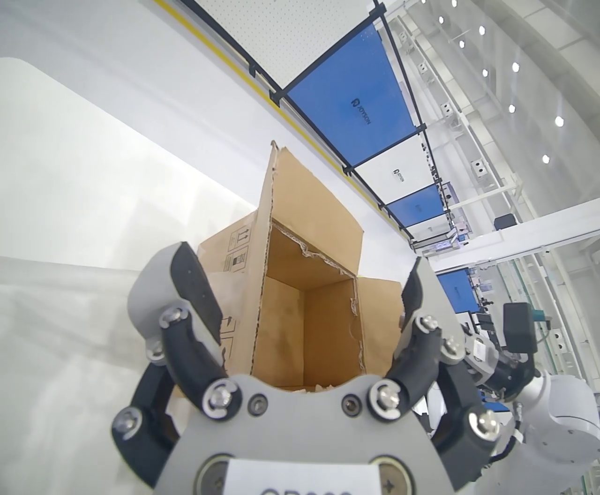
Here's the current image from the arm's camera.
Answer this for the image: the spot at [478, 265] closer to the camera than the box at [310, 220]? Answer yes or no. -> no
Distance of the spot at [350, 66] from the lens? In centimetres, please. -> The depth is 197.2 centimetres.
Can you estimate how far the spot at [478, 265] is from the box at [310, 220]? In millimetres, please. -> Estimated: 7593 millimetres.
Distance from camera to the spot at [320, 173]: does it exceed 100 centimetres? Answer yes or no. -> yes
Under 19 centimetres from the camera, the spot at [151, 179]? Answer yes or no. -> no
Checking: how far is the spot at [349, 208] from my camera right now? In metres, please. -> About 2.867 metres from the camera.
